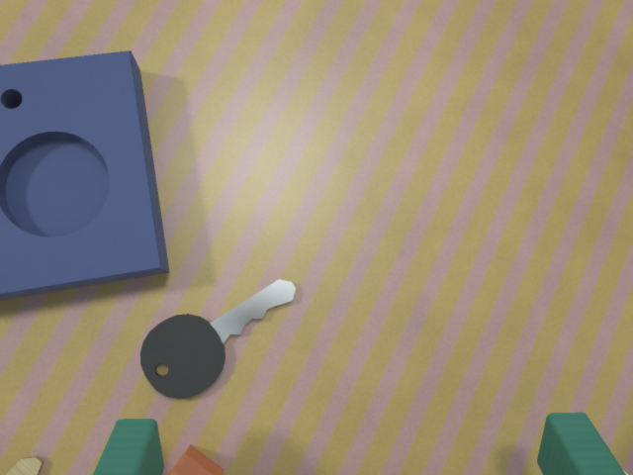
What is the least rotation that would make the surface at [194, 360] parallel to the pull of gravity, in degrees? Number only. 90
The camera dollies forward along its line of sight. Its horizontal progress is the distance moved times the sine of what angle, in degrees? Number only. 10
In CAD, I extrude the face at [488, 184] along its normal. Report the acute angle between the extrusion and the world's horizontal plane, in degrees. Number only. 90
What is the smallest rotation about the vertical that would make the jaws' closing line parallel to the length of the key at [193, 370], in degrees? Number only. 23
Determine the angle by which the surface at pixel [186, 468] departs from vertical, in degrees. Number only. 90
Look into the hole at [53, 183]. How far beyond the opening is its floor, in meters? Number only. 0.006
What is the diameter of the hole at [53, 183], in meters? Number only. 0.032
